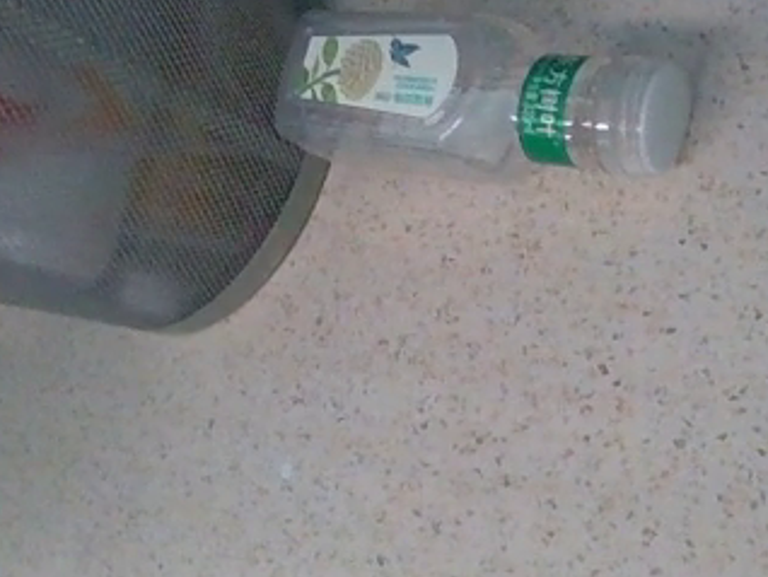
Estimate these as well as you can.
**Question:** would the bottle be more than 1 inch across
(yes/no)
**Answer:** yes

